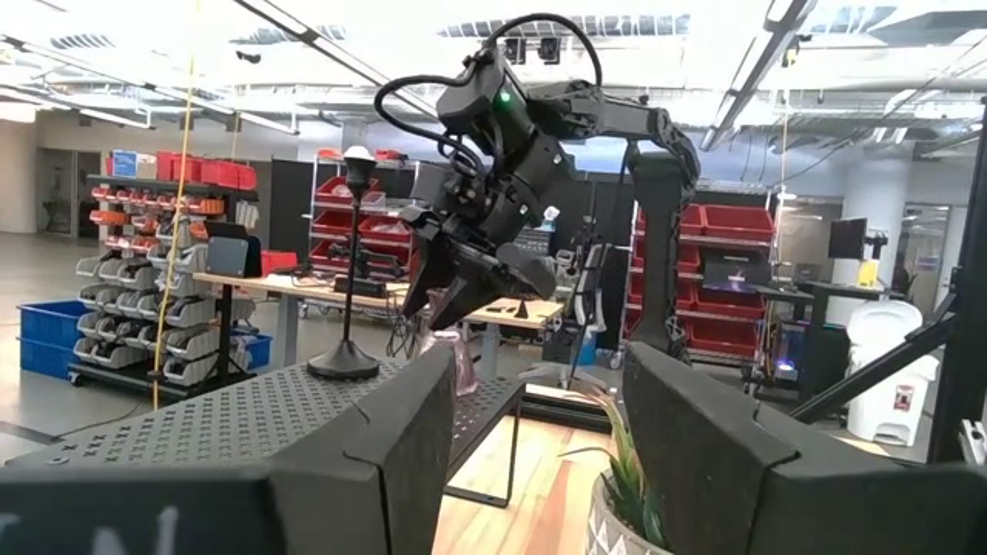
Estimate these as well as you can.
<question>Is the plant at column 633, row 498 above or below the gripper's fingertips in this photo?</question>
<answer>In the photo, the plant at column 633, row 498 is below the gripper's fingertips.</answer>
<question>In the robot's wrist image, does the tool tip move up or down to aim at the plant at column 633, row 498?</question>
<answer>Shift down, then it points at the plant at column 633, row 498.</answer>
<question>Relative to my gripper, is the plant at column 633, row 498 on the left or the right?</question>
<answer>Right for the plant at column 633, row 498.</answer>
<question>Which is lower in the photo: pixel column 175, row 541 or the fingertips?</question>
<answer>In the photo, pixel column 175, row 541 appears lower than the fingertips.</answer>
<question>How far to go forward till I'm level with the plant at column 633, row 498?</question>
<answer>The plant at column 633, row 498 is 0.133 m ahead.</answer>
